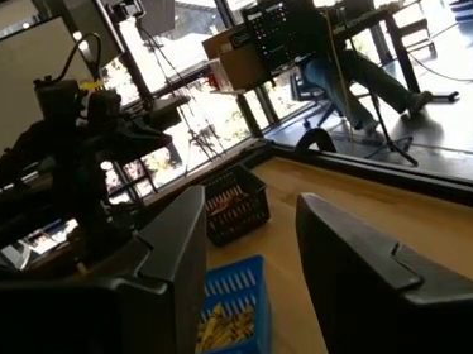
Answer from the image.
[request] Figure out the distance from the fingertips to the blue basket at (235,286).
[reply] about 31.5 centimetres
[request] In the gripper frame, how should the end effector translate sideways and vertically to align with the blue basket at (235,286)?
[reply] right by 0.3 centimetres / down by 21.9 centimetres
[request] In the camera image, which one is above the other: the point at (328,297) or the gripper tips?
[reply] the gripper tips
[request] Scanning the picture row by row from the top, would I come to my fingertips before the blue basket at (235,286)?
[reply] yes
